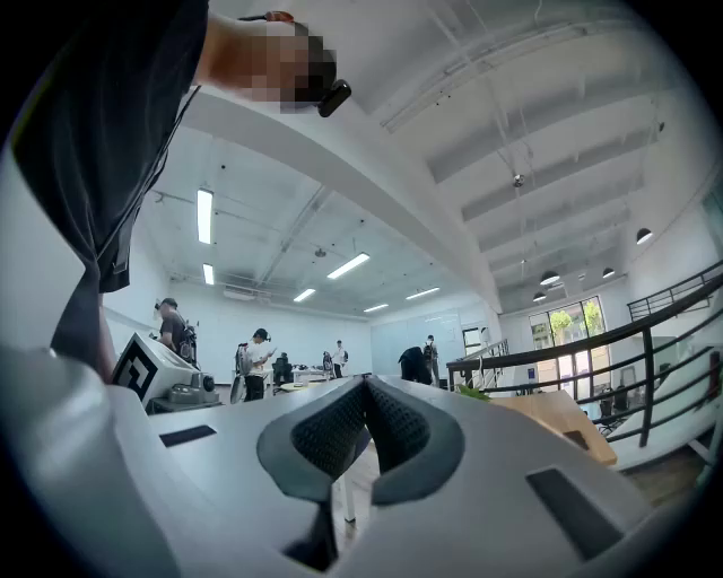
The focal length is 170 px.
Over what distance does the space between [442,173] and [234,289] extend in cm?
571.4

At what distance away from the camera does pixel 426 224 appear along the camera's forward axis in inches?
56.46

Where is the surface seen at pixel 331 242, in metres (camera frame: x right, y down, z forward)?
(-0.767, -1.130, 3.799)

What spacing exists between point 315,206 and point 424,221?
1.932m

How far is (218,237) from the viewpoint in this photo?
111.98 inches

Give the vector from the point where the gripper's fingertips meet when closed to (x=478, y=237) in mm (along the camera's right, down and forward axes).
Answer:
(2961, -1456, 3771)

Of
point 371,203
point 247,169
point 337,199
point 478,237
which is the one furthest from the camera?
point 478,237

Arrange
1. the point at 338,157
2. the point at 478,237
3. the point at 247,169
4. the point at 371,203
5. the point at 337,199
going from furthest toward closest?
the point at 478,237 > the point at 337,199 > the point at 247,169 > the point at 371,203 > the point at 338,157

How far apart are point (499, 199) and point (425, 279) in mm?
3595

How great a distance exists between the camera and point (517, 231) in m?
3.350

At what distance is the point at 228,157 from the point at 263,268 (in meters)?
3.051

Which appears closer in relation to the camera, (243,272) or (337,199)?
(337,199)

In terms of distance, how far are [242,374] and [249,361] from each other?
0.236 metres

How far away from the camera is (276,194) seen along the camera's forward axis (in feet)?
7.465

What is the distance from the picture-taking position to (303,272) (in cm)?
486.2

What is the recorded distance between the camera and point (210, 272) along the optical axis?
297.6cm

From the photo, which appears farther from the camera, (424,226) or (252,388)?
(252,388)

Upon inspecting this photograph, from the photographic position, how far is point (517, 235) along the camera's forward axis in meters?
3.360

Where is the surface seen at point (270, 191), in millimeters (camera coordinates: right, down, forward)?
(-1441, -1529, 2198)

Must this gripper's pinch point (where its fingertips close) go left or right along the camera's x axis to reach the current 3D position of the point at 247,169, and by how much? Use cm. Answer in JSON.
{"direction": "left", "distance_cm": 159.6}

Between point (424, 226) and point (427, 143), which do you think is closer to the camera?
point (424, 226)

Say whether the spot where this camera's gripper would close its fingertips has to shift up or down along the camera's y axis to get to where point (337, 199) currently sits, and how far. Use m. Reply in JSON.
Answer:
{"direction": "up", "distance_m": 1.598}

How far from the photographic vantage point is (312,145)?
733 mm

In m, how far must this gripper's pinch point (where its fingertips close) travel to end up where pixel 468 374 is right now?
1.466

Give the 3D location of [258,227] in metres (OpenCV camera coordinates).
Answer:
(-2.050, -1.228, 2.860)

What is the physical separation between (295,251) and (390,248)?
2364 mm

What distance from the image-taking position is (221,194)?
6.555ft
